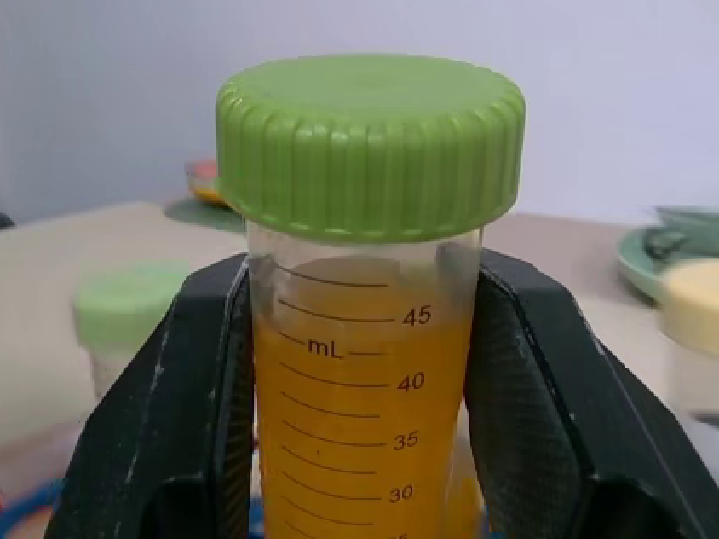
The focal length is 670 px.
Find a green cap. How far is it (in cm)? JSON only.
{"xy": [368, 147], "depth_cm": 6.3}
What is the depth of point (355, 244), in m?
0.067
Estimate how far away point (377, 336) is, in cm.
7.3
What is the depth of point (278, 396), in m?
0.083
